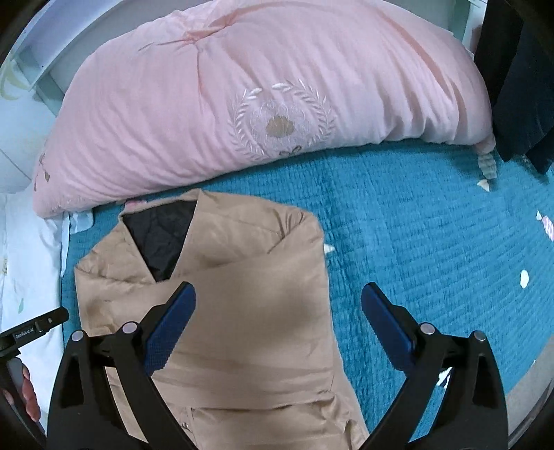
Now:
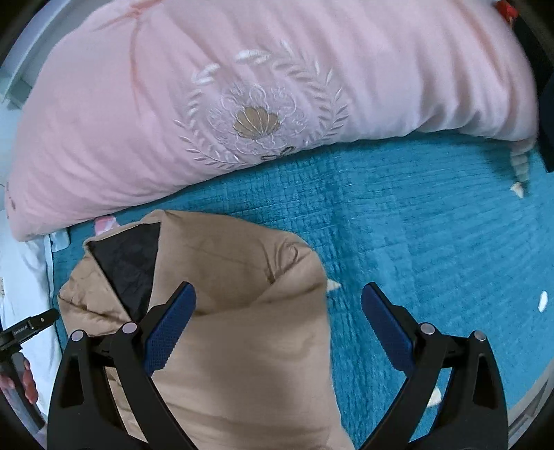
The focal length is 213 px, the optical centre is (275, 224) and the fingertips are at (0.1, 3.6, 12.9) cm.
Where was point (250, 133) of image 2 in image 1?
[275, 133]
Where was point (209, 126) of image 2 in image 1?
[250, 126]
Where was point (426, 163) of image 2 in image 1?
[398, 165]
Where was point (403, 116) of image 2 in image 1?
[373, 126]
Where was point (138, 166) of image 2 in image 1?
[191, 150]
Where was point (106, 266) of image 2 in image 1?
[139, 233]
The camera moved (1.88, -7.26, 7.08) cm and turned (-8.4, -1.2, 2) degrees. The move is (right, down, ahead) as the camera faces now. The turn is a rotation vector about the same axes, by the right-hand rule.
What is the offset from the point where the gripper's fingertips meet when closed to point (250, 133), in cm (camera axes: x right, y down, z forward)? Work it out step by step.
In image 1: (275, 133)
Lens distortion: small
Without the rotation = (275, 133) rotated by (8.4, 1.2, -2) degrees = (276, 93)
Shift in y = 93 - 133 = -40 px
Pixels from centre = 93 - 224 = -131 px
Depth = (focal length * move down - pixels from centre * move ahead) / shift = (213 * (-7.26) - (-131) * 7.08) / (-40) = (-1546.38 - (-927.48)) / (-40) = -618.9 / (-40) = 15.5 cm
Right of the camera: about -2.0 cm
Down from the camera: about -7.2 cm
Offset = (right, down, depth) - fingertips = (-2.0, -7.2, 15.5) - (0.1, 3.6, 12.9) = (-2.1, -10.8, 2.6) cm
Would the fingertips close on that exact spot? no
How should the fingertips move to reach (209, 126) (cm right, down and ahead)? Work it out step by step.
In image 1: (250, 126)
Lens distortion: large, but it mostly cancels out here
Without the rotation = (250, 126) rotated by (8.4, 1.2, -2) degrees = (248, 86)
Shift in y = 86 - 126 = -40 px
Pixels from centre = 86 - 224 = -138 px
Depth = (focal length * move down - pixels from centre * move ahead) / shift = (213 * (-7.26) - (-138) * 7.08) / (-40) = (-1546.38 - (-977.04)) / (-40) = -569.34 / (-40) = 14.2 cm
Right of the camera: about -5.0 cm
Down from the camera: about -7.3 cm
Offset = (right, down, depth) - fingertips = (-5.0, -7.3, 14.2) - (0.1, 3.6, 12.9) = (-5.1, -10.9, 1.3) cm
Would the fingertips close on that exact spot? no
